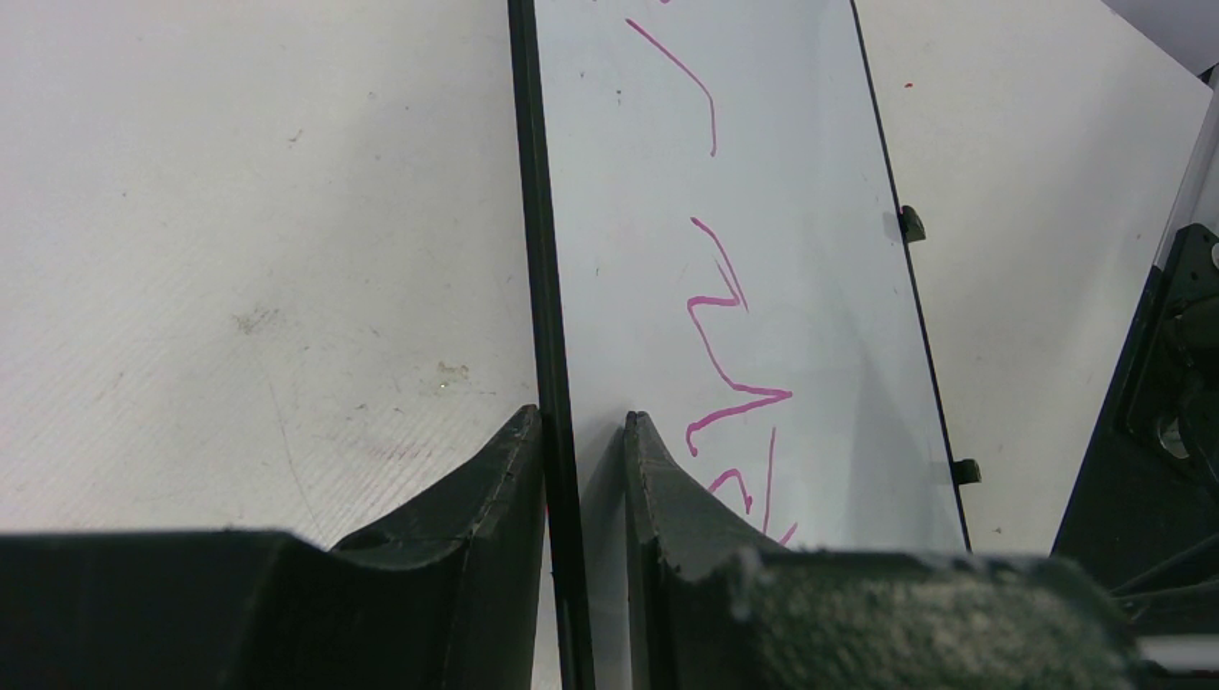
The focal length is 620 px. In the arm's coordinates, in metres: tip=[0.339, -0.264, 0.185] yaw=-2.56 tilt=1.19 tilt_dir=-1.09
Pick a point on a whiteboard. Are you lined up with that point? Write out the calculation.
Whiteboard: at (742, 329)
Going straight down, the gripper lands at: (584, 423)
Offset right in the picture ≈ 0.056 m
Offset up in the picture ≈ 0.038 m
Picture right, in the arm's axes = (cos(yaw), sin(yaw)) = (cos(-2.56), sin(-2.56)) = (-0.836, -0.549)
Picture up, in the arm's axes = (-sin(yaw), cos(yaw)) = (0.549, -0.836)
Move = offset right * picture right + offset up * picture up = 0.056 * (-0.836, -0.549) + 0.038 * (0.549, -0.836) = (-0.026, -0.063) m
Goal = tip + move = (0.339, -0.264) + (-0.026, -0.063) = (0.313, -0.327) m
Distance to move = sqrt((-0.026)^2 + (-0.063)^2) = 0.068 m
Lined up (within 0.02 m)? 0.068 >= 0.02, so no
